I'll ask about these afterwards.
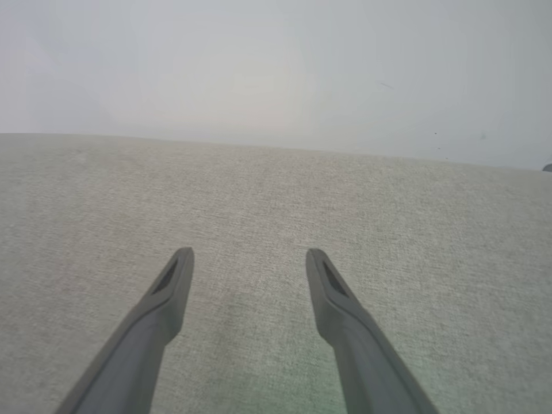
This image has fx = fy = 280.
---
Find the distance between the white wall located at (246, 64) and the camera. 42.0 centimeters.
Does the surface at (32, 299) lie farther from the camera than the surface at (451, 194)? No.
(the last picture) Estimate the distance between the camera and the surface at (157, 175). 26.7 centimeters.
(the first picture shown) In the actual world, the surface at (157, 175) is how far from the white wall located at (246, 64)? 24.7 centimeters.
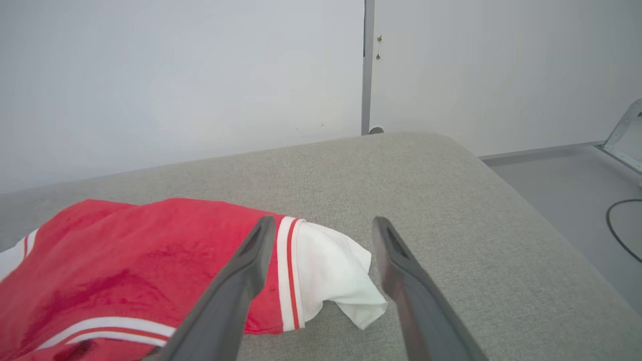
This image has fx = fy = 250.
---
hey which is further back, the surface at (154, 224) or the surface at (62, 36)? The surface at (62, 36).
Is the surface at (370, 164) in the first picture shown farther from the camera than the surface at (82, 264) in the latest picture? Yes.
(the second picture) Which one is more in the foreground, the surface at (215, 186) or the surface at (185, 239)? The surface at (185, 239).
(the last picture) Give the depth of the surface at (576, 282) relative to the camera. 22.6 centimeters.
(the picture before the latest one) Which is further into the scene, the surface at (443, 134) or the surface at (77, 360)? The surface at (443, 134).
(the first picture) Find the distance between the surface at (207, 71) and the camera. 43.6 centimeters.
